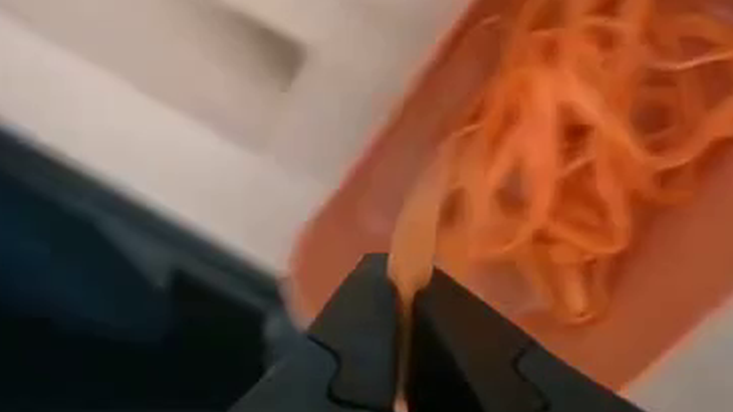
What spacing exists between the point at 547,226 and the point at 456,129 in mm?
43

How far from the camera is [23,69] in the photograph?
0.248 m

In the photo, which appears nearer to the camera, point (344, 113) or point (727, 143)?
point (727, 143)

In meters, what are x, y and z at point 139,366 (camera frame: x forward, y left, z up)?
(0.305, 0.107, -0.075)

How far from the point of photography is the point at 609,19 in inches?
7.18

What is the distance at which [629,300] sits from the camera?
0.662 feet

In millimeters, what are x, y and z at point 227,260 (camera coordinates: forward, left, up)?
(269, 58, -22)

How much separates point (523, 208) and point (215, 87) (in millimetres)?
118

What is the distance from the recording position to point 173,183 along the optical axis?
0.258 m

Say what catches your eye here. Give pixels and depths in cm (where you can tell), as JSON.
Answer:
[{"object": "orange basket", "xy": [641, 145], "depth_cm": 19.5}, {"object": "orange rubber band", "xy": [404, 234]}]

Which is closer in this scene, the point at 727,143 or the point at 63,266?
the point at 727,143

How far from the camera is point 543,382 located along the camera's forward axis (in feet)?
0.217

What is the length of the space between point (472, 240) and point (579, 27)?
3.03 inches

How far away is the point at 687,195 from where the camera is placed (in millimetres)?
199

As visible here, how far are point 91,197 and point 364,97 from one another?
0.416 feet

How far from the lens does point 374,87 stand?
8.91 inches

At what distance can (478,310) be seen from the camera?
0.275ft
